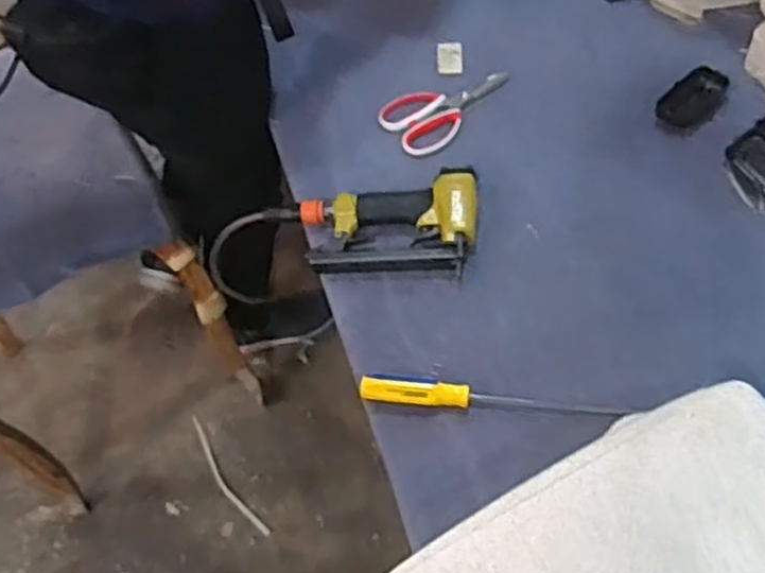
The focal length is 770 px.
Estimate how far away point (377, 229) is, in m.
0.923
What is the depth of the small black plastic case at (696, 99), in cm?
105.4
